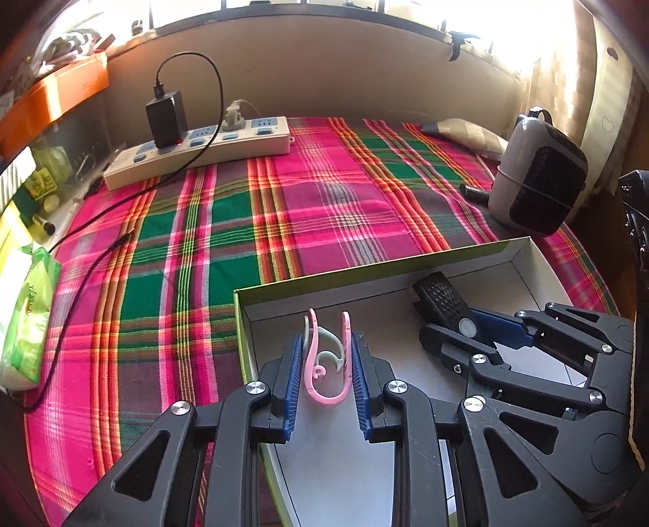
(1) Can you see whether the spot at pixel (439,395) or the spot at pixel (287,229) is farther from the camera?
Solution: spot at pixel (287,229)
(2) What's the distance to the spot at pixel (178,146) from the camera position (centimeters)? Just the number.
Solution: 23.4
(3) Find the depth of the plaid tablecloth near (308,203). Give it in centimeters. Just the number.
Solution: 21.2
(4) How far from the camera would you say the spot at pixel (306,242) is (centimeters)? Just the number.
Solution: 18.5
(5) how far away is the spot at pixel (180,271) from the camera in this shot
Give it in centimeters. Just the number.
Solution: 16.1
